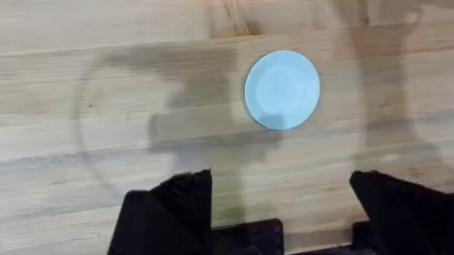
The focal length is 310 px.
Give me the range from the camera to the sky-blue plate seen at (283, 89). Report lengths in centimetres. 45.8cm
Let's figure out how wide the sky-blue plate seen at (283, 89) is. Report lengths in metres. 0.116m
